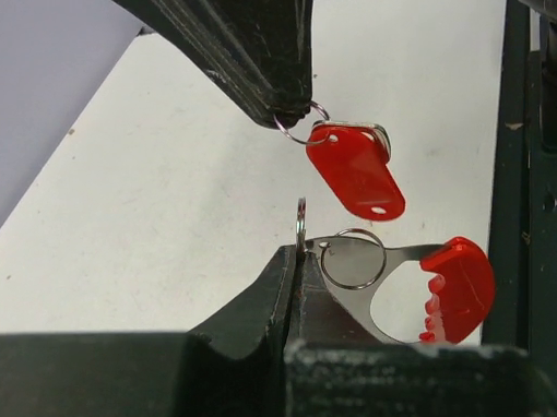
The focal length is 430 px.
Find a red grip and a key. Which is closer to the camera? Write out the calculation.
Red grip: at (462, 287), depth ≈ 15.4 cm
Key: at (351, 153), depth ≈ 12.8 cm
Compare the depths: 12.8 < 15.4
Closer: key
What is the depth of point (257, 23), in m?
0.120
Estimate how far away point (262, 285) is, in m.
0.107
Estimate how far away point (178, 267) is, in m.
0.476
